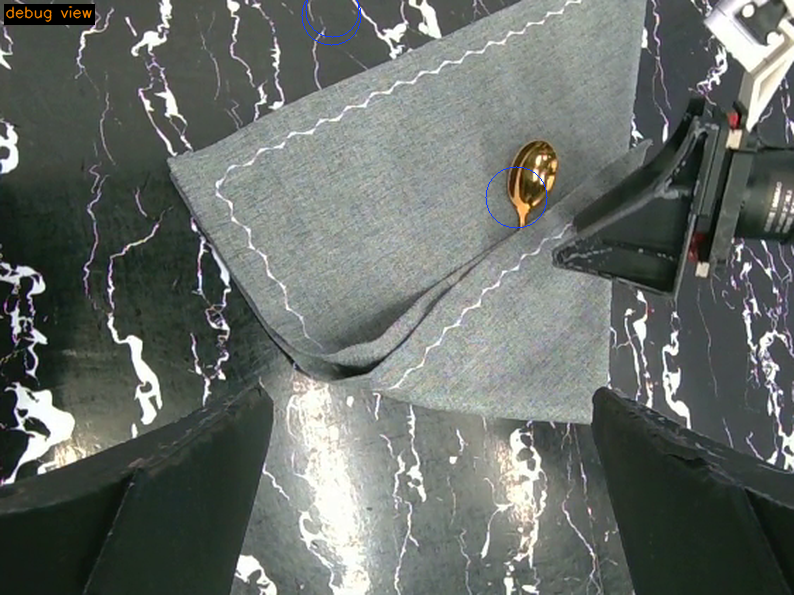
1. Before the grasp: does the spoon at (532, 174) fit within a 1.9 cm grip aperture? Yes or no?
no
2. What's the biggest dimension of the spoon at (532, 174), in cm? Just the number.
5.1
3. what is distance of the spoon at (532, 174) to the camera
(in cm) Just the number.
42.0
